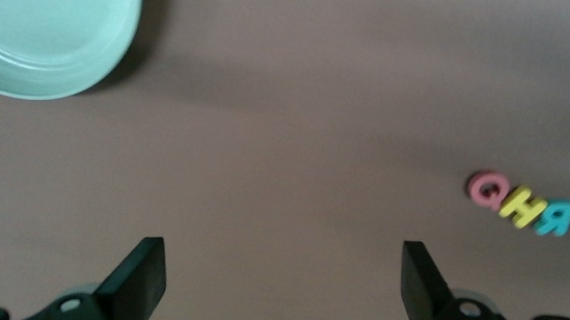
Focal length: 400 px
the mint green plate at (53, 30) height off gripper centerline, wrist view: Up: 11cm.
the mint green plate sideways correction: Left: 19cm.
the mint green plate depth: 32cm.
